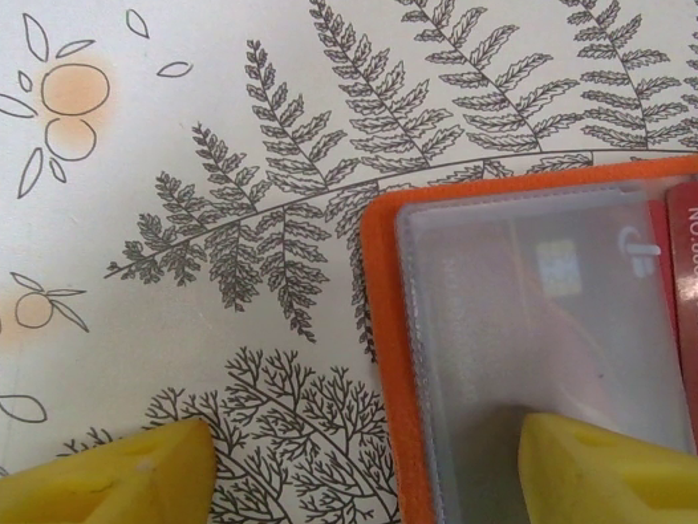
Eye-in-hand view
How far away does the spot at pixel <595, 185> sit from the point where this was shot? ~10.4 cm
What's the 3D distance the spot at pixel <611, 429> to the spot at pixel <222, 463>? ~7.4 cm
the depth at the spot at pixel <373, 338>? ~10.1 cm
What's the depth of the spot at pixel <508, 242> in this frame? ~10.0 cm
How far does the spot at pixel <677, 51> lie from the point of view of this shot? ~11.5 cm
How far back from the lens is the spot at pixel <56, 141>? ~10.0 cm
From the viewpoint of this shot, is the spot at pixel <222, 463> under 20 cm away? yes
